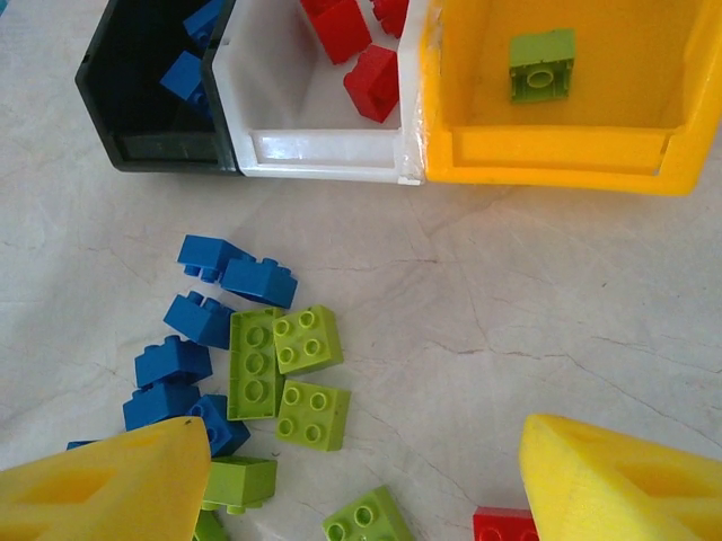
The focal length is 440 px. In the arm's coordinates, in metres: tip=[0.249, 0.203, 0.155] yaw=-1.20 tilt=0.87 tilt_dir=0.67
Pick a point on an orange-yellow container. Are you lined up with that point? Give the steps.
Orange-yellow container: at (615, 112)
Going straight down, the gripper lands at: (458, 439)
Gap right in the image ~ 0.099 m
Gap up in the image ~ 0.163 m
Image right, in the arm's axes = (cos(yaw), sin(yaw)) = (cos(-1.20), sin(-1.20)) = (0.362, -0.932)
Image up, in the arm's axes = (-sin(yaw), cos(yaw)) = (0.932, 0.362)
Move = gap right * image right + gap up * image up = 0.099 * (0.362, -0.932) + 0.163 * (0.932, 0.362) = (0.188, -0.033) m
Goal = tip + move = (0.249, 0.203) + (0.188, -0.033) = (0.437, 0.170) m
Distance to move = sqrt(0.188**2 + (-0.033)**2) = 0.191 m
Lined up (within 0.02 m)? 0.191 >= 0.02, so no
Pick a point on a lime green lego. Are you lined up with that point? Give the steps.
Lime green lego: at (314, 410)
Going straight down, the gripper lands at: (458, 439)
Gap right in the image ~ -0.070 m
Gap up in the image ~ 0.014 m
Image right, in the arm's axes = (cos(yaw), sin(yaw)) = (cos(-1.20), sin(-1.20)) = (0.362, -0.932)
Image up, in the arm's axes = (-sin(yaw), cos(yaw)) = (0.932, 0.362)
Move = gap right * image right + gap up * image up = -0.070 * (0.362, -0.932) + 0.014 * (0.932, 0.362) = (-0.012, 0.070) m
Goal = tip + move = (0.249, 0.203) + (-0.012, 0.070) = (0.237, 0.273) m
Distance to move = sqrt((-0.012)**2 + 0.070**2) = 0.071 m
Lined up (within 0.02 m)? 0.071 >= 0.02, so no
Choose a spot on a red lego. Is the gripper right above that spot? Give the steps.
Red lego: at (336, 19)
Going straight down, the gripper lands at: (458, 439)
Gap right in the image ~ -0.052 m
Gap up in the image ~ 0.261 m
Image right, in the arm's axes = (cos(yaw), sin(yaw)) = (cos(-1.20), sin(-1.20)) = (0.362, -0.932)
Image up, in the arm's axes = (-sin(yaw), cos(yaw)) = (0.932, 0.362)
Move = gap right * image right + gap up * image up = -0.052 * (0.362, -0.932) + 0.261 * (0.932, 0.362) = (0.224, 0.143) m
Goal = tip + move = (0.249, 0.203) + (0.224, 0.143) = (0.473, 0.346) m
Distance to move = sqrt(0.224**2 + 0.143**2) = 0.266 m
Lined up (within 0.02 m)? 0.266 >= 0.02, so no
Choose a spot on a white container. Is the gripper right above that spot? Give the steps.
White container: at (317, 115)
Going straight down, the gripper lands at: (458, 439)
Gap right in the image ~ -0.078 m
Gap up in the image ~ 0.215 m
Image right, in the arm's axes = (cos(yaw), sin(yaw)) = (cos(-1.20), sin(-1.20)) = (0.362, -0.932)
Image up, in the arm's axes = (-sin(yaw), cos(yaw)) = (0.932, 0.362)
Move = gap right * image right + gap up * image up = -0.078 * (0.362, -0.932) + 0.215 * (0.932, 0.362) = (0.172, 0.151) m
Goal = tip + move = (0.249, 0.203) + (0.172, 0.151) = (0.421, 0.354) m
Distance to move = sqrt(0.172**2 + 0.151**2) = 0.229 m
Lined up (within 0.02 m)? 0.229 >= 0.02, so no
